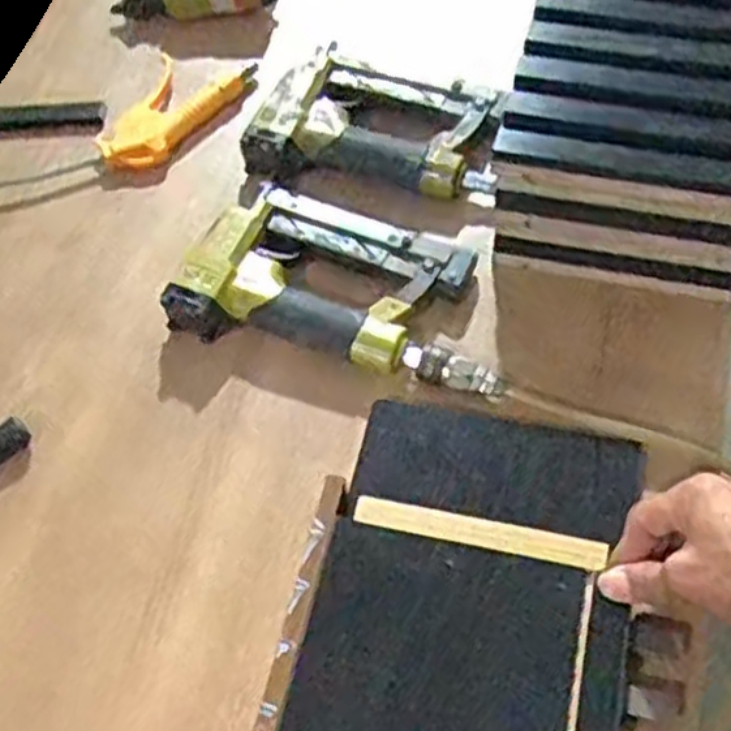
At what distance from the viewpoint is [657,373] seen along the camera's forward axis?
64.3 cm

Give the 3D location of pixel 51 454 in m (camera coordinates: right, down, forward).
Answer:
(-0.217, 0.061, 0.608)

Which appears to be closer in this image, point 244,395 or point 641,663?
point 641,663

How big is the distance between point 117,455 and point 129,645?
0.442 ft

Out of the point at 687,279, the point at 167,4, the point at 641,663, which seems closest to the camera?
the point at 641,663

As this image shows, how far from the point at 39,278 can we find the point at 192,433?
0.198 metres

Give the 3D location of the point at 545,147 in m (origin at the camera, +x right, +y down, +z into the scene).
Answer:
(0.116, -0.140, 0.606)

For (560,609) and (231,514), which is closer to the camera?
(560,609)

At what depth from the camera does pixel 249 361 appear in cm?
64.8

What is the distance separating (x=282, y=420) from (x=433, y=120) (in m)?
0.291

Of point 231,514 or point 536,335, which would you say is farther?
point 536,335

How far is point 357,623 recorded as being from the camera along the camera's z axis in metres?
0.511

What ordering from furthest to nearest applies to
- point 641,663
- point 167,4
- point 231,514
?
point 167,4 → point 231,514 → point 641,663

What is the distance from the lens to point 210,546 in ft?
1.875

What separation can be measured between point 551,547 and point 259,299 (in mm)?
268

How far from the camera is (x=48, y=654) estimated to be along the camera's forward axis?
1.770 ft

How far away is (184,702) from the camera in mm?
514

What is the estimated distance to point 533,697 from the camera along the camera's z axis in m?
0.498

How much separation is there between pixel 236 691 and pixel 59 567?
0.149 metres

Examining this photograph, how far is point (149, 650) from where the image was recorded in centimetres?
53.6

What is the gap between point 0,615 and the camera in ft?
1.823

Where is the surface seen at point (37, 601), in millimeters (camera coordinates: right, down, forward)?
(-212, 152, 559)

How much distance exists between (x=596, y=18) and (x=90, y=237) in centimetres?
41.7
